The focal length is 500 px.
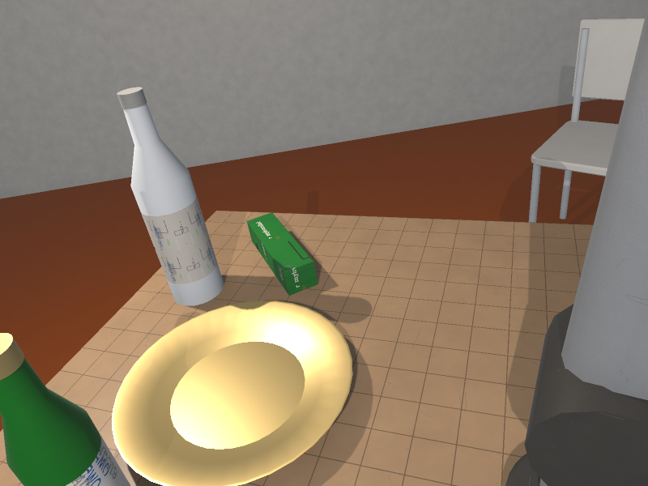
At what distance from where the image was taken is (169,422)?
1.801 ft

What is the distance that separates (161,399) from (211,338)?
100 mm

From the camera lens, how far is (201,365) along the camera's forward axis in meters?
0.617

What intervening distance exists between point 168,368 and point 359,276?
0.943 feet

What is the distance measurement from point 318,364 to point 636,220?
1.357 ft

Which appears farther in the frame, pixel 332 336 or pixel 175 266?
pixel 175 266

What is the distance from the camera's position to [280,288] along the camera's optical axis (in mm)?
734

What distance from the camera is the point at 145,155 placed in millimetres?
625

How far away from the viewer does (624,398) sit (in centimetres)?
26.8

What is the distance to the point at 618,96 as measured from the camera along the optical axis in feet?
6.327

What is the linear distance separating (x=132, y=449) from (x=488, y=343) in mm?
401

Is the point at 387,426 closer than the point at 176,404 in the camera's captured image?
Yes

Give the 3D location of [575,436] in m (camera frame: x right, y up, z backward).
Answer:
(0.140, -0.108, -0.282)

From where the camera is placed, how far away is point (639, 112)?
0.212 metres

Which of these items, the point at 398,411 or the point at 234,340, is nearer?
the point at 398,411

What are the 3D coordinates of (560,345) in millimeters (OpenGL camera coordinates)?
(153, -66, -327)

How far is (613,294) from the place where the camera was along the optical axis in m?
0.250
